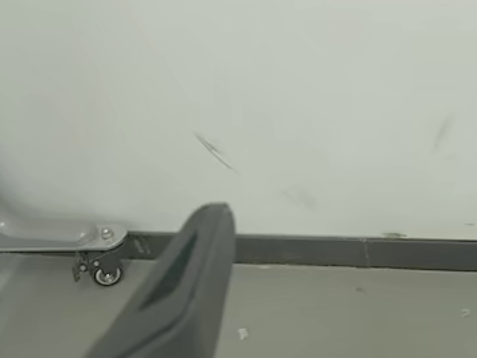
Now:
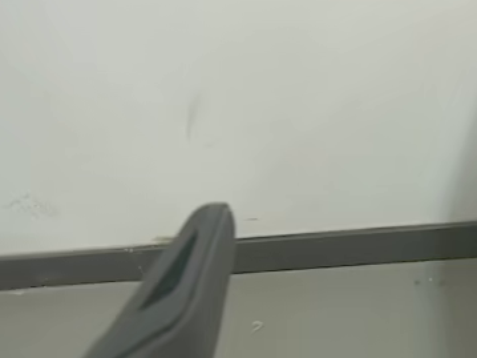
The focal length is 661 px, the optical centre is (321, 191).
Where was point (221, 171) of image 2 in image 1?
[454, 181]
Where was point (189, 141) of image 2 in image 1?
[434, 154]
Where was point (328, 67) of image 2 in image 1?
out of view
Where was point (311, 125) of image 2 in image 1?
out of view
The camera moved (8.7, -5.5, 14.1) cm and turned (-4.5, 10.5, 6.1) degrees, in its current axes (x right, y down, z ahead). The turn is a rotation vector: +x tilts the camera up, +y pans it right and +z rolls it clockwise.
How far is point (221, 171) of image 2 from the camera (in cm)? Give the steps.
Match in image 1: (454, 181)
Lens distortion: small
Without the rotation = (454, 181) rotated by (4.5, -10.5, -6.1) degrees = (327, 122)
Parallax in x = 327 − 221 = 106 px
Pixels from centre = 327 − 321 = 6 px
Depth = (focal length × move right − pixels from centre × move ahead) / parallax = (661 × 8.7 − 6 × 14.1) / 106 = (5750.7 − 84.6) / 106 = 5666.1 / 106 = 53.5 cm
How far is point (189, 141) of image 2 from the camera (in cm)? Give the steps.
Match in image 1: (434, 154)
Lens distortion: small
Without the rotation = (434, 154) rotated by (4.5, -10.5, -6.1) degrees = (305, 97)
Parallax in x = 305 − 189 = 116 px
Pixels from centre = 305 − 321 = -16 px
Depth = (focal length × move right − pixels from centre × move ahead) / parallax = (661 × 8.7 − (-16) × 14.1) / 116 = (5750.7 − (-225.6)) / 116 = 5976.3 / 116 = 51.5 cm
